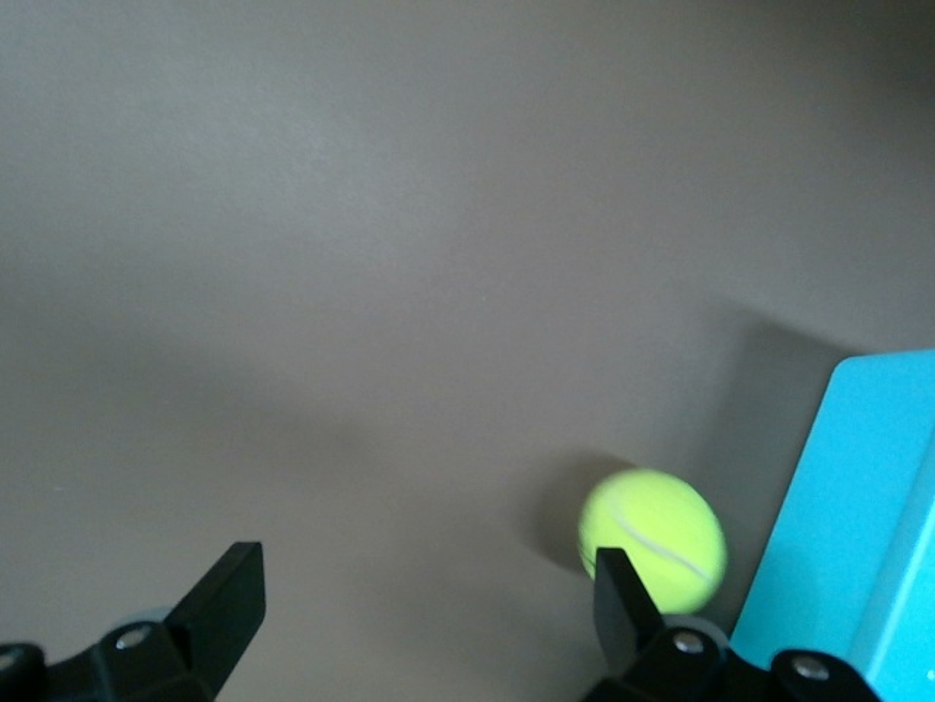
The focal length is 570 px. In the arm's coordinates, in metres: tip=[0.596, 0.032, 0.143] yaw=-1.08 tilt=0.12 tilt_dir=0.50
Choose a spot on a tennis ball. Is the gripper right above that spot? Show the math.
Tennis ball: at (647, 512)
Spot straight below the gripper: (449, 465)
Offset right in the image ≈ 0.094 m
Offset up in the image ≈ -0.016 m
Image right, in the arm's axes = (cos(yaw), sin(yaw)) = (cos(-1.08), sin(-1.08)) = (0.471, -0.882)
Image up, in the arm's axes = (-sin(yaw), cos(yaw)) = (0.882, 0.471)
Move = offset right × image right + offset up × image up = 0.094 × (0.471, -0.882) + (-0.016) × (0.882, 0.471) = (0.030, -0.090) m
New position = tip + move = (0.596, 0.032) + (0.030, -0.090) = (0.626, -0.058) m
Length of the move = √(0.030² + (-0.090)²) = 0.095 m
Lined up (within 0.02 m)? 0.095 ≥ 0.02, so no
